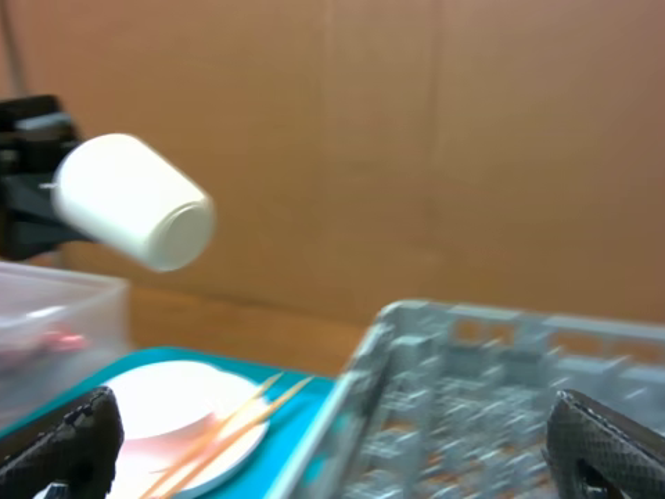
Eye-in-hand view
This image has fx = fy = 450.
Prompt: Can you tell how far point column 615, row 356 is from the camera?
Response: ~436mm

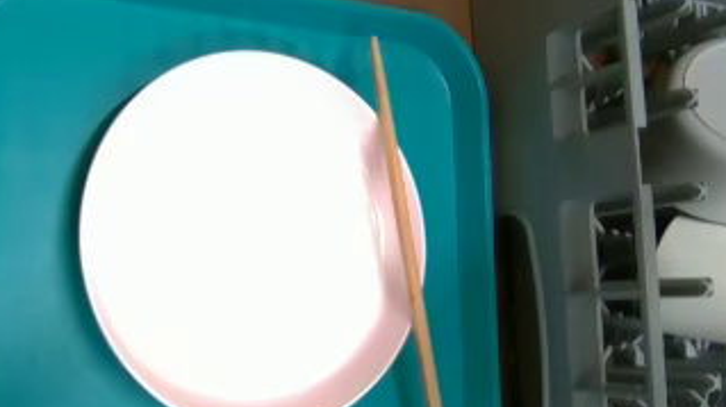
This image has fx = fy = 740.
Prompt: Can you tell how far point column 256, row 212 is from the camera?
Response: ~374mm

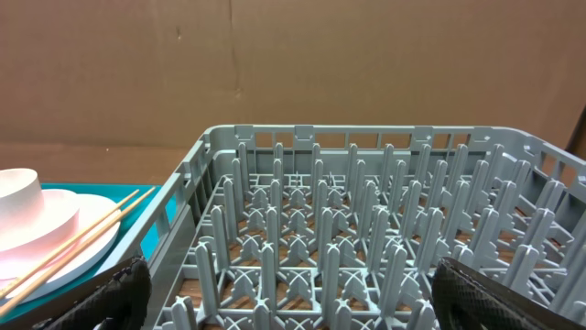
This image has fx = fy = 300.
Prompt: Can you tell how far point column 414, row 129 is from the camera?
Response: ~466mm

